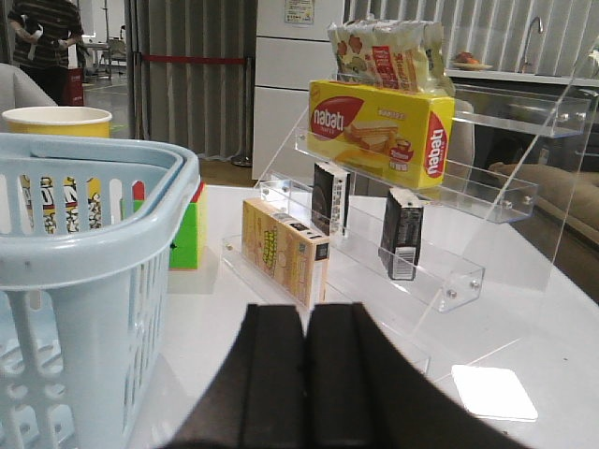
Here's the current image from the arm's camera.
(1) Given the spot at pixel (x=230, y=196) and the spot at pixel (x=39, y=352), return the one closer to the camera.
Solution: spot at pixel (x=39, y=352)
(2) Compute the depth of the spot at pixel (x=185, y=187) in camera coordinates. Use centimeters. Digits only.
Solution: 30.8
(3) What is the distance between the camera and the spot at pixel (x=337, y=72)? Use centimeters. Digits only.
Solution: 57.9
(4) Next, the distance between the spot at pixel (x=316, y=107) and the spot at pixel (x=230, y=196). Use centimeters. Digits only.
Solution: 33.4
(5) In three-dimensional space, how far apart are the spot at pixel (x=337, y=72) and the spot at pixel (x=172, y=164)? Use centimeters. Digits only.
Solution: 28.2
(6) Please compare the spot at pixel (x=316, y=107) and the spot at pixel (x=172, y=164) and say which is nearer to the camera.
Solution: spot at pixel (x=172, y=164)
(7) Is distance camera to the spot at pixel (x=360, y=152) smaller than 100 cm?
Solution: Yes
